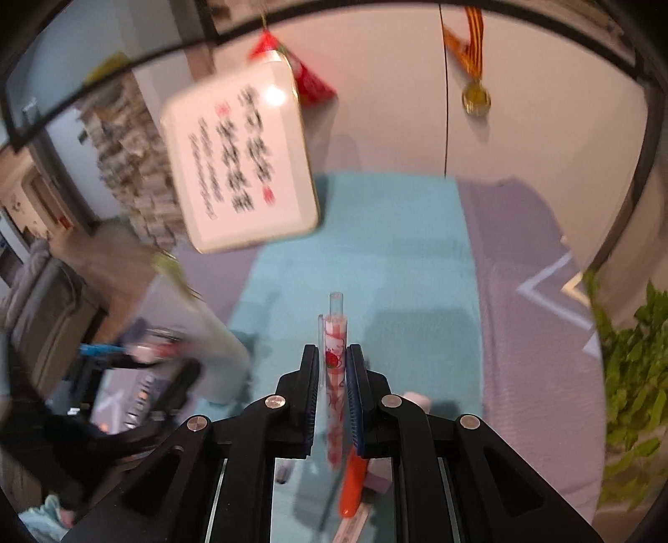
What depth would a depth sensor at the camera report for the red-patterned pen at pixel x=335, y=376?
11.8 cm

What depth would a depth sensor at the camera report for pixel x=142, y=441?
9.4 cm

What depth would a depth sensor at the camera report for pixel x=483, y=272?
23.9 cm

What depth would a depth sensor at the camera report for pixel x=132, y=219?
119.3 cm

